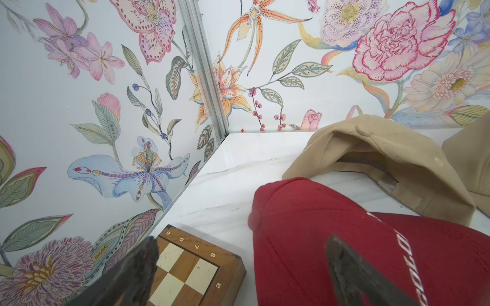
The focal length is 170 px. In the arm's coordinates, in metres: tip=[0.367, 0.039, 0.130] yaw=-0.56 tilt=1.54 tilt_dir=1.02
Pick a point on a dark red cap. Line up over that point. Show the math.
Dark red cap: pixel (429, 254)
Going straight down, the gripper lands: below the picture
Offset right in the picture: about 0.152 m
Offset up in the picture: about 0.031 m
Picture right, in the arm's axes = (cos(yaw), sin(yaw)) = (cos(-0.56), sin(-0.56)) = (0.847, -0.531)
Picture up, in the arm's axes = (-sin(yaw), cos(yaw)) = (0.531, 0.847)
Move = offset right * picture right + offset up * picture up = 0.152 * (0.847, -0.531) + 0.031 * (0.531, 0.847) = (0.145, -0.054) m
Target = tip + move = (0.367, 0.039) + (0.145, -0.054) = (0.512, -0.015) m
Length of the move = sqrt(0.145^2 + (-0.054)^2) = 0.155 m
Lined up already (within 0.02 m)? 0.155 >= 0.02, so no
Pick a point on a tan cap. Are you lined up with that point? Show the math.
Tan cap: pixel (419, 181)
Going straight down, the gripper lands: below the picture
Offset right in the picture: about 0.193 m
Offset up in the picture: about 0.096 m
Picture right, in the arm's axes = (cos(yaw), sin(yaw)) = (cos(-0.56), sin(-0.56)) = (0.847, -0.531)
Picture up, in the arm's axes = (-sin(yaw), cos(yaw)) = (0.531, 0.847)
Move = offset right * picture right + offset up * picture up = 0.193 * (0.847, -0.531) + 0.096 * (0.531, 0.847) = (0.214, -0.021) m
Target = tip + move = (0.367, 0.039) + (0.214, -0.021) = (0.581, 0.018) m
Length of the move = sqrt(0.214^2 + (-0.021)^2) = 0.215 m
Lined up (within 0.02 m)? 0.215 >= 0.02, so no
